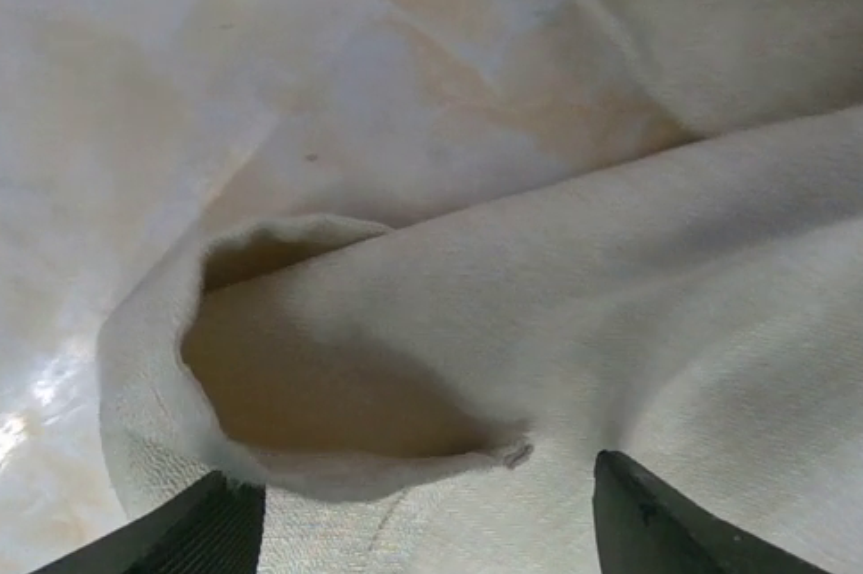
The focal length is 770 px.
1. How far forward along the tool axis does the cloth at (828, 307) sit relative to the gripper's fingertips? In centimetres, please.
~2.4 centimetres
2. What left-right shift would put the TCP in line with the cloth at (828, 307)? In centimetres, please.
Right: 7.7 centimetres
